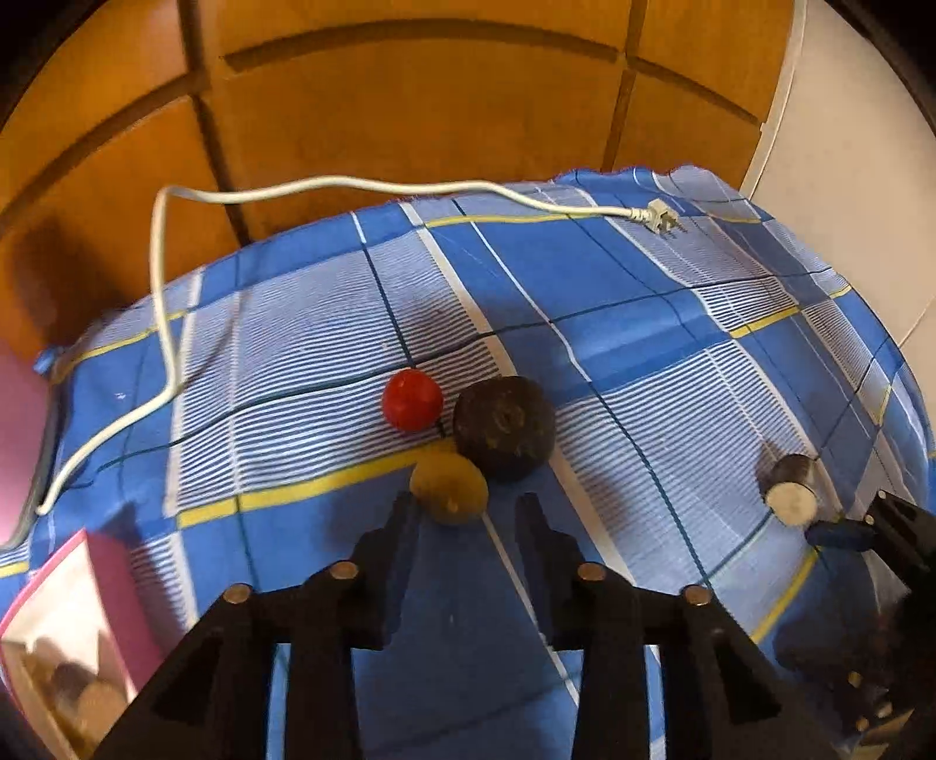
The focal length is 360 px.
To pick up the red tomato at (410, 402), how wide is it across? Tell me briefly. Somewhere near 2.4 centimeters.
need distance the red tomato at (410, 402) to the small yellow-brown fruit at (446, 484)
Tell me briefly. About 3.7 centimeters, straight-line.
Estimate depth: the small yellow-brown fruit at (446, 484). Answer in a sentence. It's about 12.2 centimeters away.
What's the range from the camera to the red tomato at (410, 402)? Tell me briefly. Estimated at 14.1 centimeters.
